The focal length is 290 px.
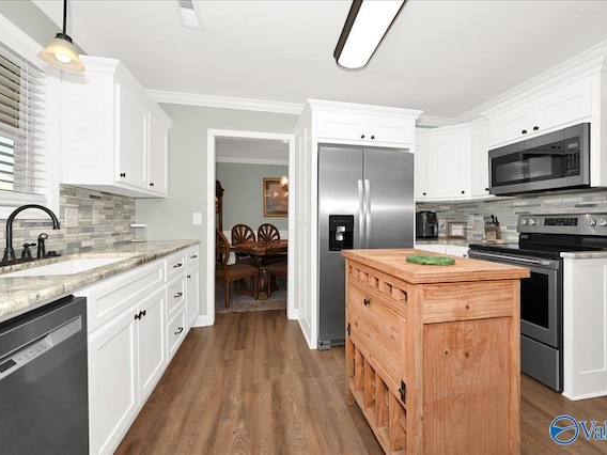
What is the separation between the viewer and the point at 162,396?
1.94m

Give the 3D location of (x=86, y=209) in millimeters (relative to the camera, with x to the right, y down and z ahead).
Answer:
(-1659, -135, 2337)

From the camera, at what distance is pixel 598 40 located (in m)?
2.07

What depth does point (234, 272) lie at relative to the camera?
3884 mm

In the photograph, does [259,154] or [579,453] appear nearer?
[579,453]

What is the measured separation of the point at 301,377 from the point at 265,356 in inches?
18.4

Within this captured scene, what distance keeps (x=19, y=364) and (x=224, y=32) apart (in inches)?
86.5

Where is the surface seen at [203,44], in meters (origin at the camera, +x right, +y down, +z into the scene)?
(-0.76, -1.40, 2.28)

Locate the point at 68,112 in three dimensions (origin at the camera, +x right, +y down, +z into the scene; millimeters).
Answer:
(-1534, -755, 2010)

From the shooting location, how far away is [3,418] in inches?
31.2

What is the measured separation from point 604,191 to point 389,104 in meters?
2.12

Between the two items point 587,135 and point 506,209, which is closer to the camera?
point 587,135

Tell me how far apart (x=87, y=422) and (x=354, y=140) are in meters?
2.56

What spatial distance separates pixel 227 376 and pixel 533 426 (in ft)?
6.40

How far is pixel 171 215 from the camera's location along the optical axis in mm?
3227

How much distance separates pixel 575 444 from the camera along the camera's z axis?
4.73ft

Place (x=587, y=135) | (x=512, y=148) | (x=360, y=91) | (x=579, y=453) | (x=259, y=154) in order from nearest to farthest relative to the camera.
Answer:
(x=579, y=453)
(x=587, y=135)
(x=512, y=148)
(x=360, y=91)
(x=259, y=154)

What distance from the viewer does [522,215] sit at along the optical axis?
2.71 meters

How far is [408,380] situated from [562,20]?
2502 millimetres

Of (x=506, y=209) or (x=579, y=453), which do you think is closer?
(x=579, y=453)

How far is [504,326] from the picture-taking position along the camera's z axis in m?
1.14

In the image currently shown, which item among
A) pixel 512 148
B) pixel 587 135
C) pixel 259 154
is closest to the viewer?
pixel 587 135

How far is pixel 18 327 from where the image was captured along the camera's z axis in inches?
33.4
